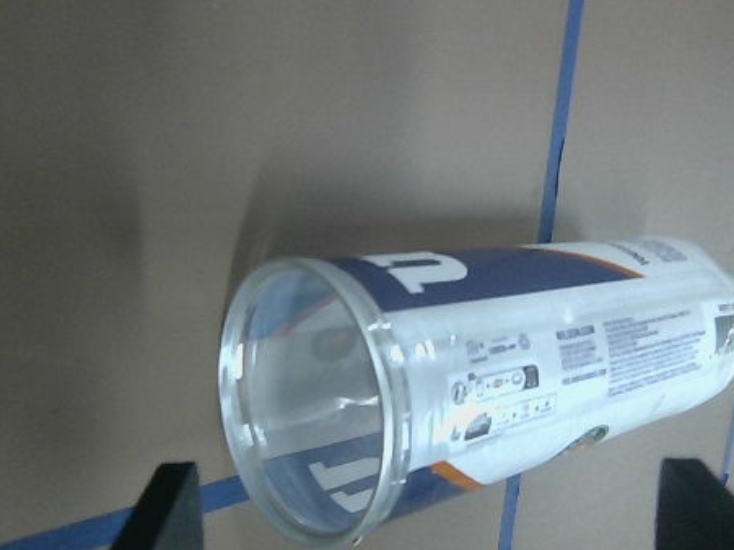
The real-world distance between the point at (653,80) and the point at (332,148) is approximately 19 cm.
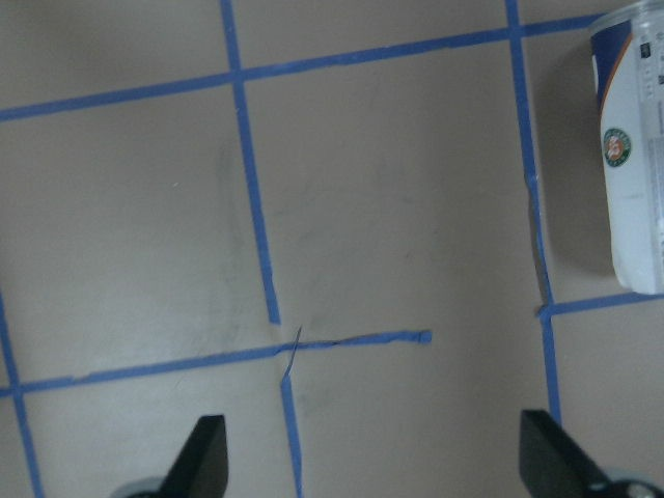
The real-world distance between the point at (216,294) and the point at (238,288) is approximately 2 cm.
